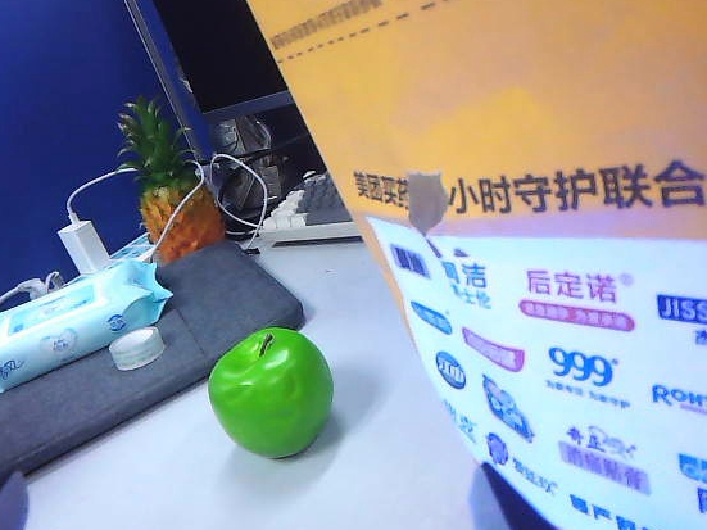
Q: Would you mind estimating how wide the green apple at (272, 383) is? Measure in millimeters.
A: Around 79 millimeters.
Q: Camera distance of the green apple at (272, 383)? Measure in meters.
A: Around 0.360 meters.
